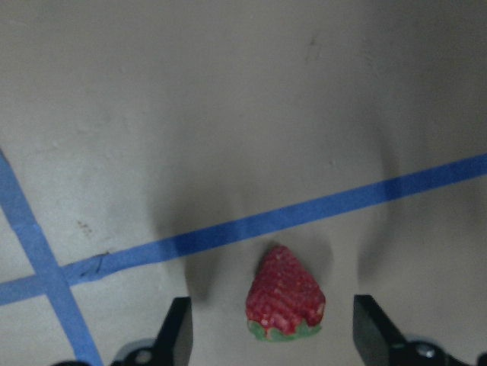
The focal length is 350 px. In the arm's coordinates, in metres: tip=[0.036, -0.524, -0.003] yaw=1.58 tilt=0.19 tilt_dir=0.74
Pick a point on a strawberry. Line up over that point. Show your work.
Strawberry: at (286, 300)
Where the gripper would land: (271, 311)
Error right in the picture ≈ 0.002 m
Error up in the picture ≈ 0.019 m
Picture right, in the arm's axes = (cos(yaw), sin(yaw)) = (cos(1.58), sin(1.58)) = (-0.009, 1.000)
Picture up, in the arm's axes = (-sin(yaw), cos(yaw)) = (-1.000, -0.009)
Move = error right · picture right + error up · picture up = 0.002 · (-0.009, 1.000) + 0.019 · (-1.000, -0.009) = (-0.019, 0.002) m
Target = tip + move = (0.036, -0.524) + (-0.019, 0.002) = (0.017, -0.522) m
Distance to move = √((-0.019)² + 0.002²) = 0.019 m
Lined up before moving (within 0.02 m)? 0.019 < 0.02, so yes
